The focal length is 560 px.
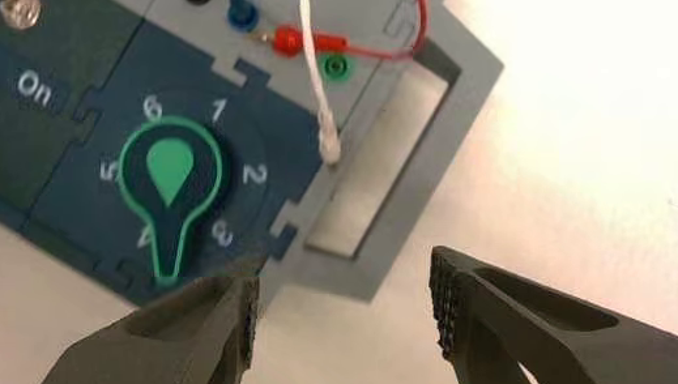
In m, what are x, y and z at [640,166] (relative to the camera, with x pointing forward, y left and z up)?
(0.331, -0.176, 0.015)

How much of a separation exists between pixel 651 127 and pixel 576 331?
28.8cm

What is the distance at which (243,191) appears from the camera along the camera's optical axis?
0.24 metres

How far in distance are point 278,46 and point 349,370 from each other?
188 millimetres

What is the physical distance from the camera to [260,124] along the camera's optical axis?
23.8 cm

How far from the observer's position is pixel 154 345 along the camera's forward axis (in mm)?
84

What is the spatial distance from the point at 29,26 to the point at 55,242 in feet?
0.32

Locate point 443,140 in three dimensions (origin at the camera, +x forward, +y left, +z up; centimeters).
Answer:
(23.9, -4.4, 2.2)

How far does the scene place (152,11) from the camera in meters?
0.24

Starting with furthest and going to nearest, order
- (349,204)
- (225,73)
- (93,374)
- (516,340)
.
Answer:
(349,204), (225,73), (516,340), (93,374)

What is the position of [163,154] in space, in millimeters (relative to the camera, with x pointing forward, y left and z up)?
(216, 69, 15)

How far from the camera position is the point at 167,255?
0.707ft

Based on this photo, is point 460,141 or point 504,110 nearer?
point 460,141

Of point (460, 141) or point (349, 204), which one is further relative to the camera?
point (349, 204)

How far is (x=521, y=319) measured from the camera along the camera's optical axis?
9.6 cm

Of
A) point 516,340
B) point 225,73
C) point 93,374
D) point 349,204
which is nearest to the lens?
point 93,374

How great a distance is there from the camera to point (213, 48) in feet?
0.78

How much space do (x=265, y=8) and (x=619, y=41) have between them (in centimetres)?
21.9

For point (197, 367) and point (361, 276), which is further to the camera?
point (361, 276)

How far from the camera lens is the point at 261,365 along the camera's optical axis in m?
0.32

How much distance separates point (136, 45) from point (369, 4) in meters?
0.10

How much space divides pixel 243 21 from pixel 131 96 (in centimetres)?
5.9

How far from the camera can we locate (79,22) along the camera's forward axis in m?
0.24
